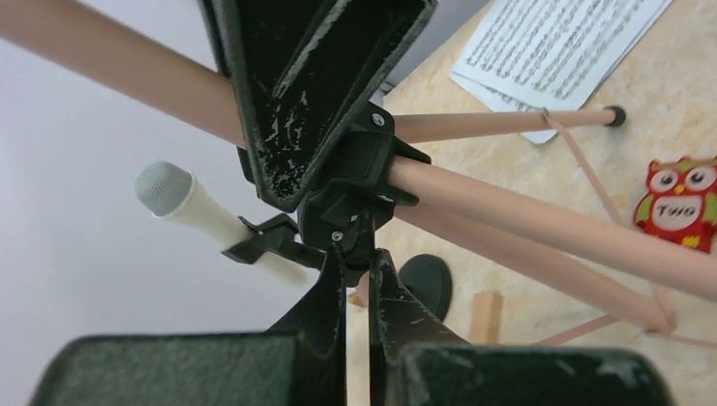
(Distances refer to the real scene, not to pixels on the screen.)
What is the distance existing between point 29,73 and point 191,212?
39.5 cm

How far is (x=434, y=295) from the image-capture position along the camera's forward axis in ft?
1.573

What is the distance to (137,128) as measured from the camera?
62.1 centimetres

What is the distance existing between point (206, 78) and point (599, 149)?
0.371 meters

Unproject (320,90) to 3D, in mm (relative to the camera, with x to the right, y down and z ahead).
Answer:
(-12, -35, 130)

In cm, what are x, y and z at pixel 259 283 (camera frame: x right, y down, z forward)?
(-15.3, 12.4, 64.8)

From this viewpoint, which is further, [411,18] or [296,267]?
[296,267]

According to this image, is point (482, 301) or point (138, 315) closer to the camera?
point (482, 301)

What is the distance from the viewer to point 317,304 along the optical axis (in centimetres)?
9.4

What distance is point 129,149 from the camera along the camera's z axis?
60.5 centimetres

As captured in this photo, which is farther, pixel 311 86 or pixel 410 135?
pixel 410 135

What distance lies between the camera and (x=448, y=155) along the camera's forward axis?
0.595 meters

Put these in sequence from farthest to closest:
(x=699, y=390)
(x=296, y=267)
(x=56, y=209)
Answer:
(x=56, y=209)
(x=296, y=267)
(x=699, y=390)

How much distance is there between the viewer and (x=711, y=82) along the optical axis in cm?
32.0

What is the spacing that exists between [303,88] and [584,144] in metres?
0.359

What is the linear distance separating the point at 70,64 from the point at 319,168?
0.246 ft

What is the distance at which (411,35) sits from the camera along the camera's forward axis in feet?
0.415

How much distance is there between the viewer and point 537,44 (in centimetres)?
51.6

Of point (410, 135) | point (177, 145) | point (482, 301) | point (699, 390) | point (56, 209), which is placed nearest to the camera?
point (410, 135)

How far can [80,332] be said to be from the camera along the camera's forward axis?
510 millimetres

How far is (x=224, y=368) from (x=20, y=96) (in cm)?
68.8

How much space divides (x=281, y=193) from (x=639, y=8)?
0.445 metres

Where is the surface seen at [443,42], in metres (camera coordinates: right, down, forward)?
(0.162, -0.305, 0.791)
